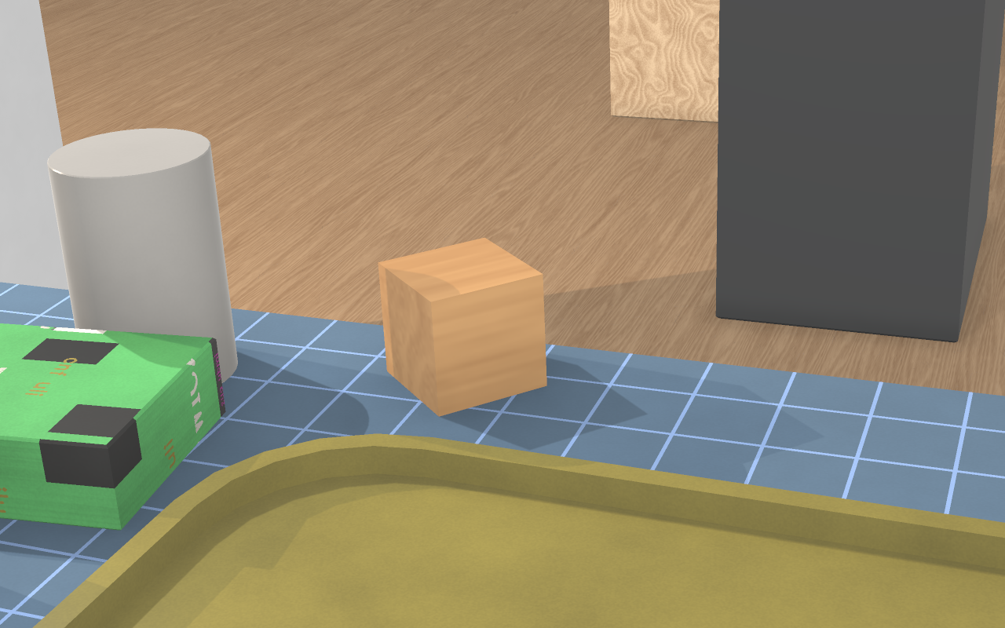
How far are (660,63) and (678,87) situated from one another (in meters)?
0.055

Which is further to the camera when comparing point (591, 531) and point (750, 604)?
point (591, 531)

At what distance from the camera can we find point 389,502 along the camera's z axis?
0.434 m

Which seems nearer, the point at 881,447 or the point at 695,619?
the point at 695,619

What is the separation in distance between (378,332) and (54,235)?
137.7 centimetres

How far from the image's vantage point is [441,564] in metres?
0.404

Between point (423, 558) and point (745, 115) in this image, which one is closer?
point (423, 558)

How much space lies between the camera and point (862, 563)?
15.56 inches

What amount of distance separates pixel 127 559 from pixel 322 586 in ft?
0.165

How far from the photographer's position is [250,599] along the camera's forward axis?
0.393 metres

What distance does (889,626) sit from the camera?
0.370m

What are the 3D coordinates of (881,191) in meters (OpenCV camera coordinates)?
(0.467, -0.151, 1.906)

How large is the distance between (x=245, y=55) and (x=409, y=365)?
3.112 meters

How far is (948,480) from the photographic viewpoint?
1.434ft

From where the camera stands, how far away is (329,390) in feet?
1.664

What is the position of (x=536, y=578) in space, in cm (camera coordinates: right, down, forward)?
(0.9, 6.8, 39.5)

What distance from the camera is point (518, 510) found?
16.79 inches
